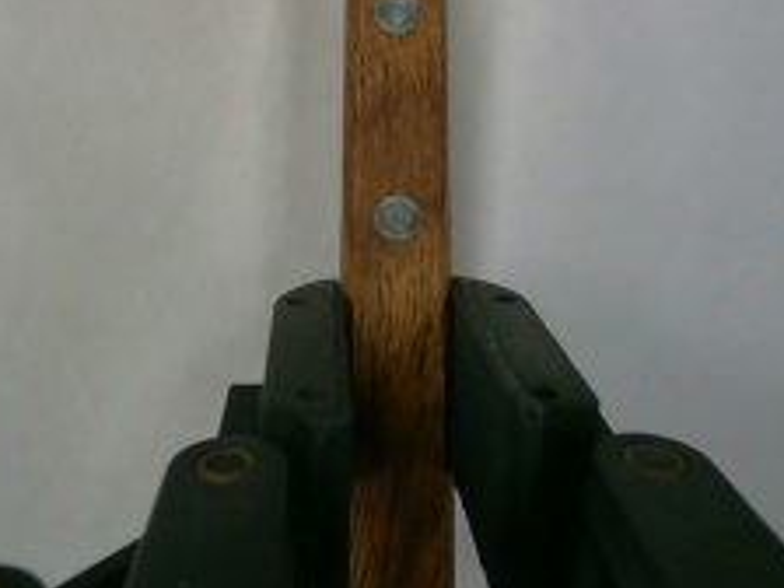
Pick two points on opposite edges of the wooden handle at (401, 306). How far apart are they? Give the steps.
Physical size ≈ 1.1 cm
Edges: (351, 306), (446, 306)
Size in the image = 446 − 351 = 95 px
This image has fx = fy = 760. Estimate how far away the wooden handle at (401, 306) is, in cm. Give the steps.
Distance = focal length × physical size ÷ size in the image = 760 × 1.1 ÷ 95 = 8.8 cm
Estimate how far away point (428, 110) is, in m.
0.09
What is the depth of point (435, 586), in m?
0.08
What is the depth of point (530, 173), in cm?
12.2
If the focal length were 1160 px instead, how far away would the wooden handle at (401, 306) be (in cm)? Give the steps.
Distance = focal length × physical size ÷ size in the image = 1160 × 1.1 ÷ 95 = 13.4 cm
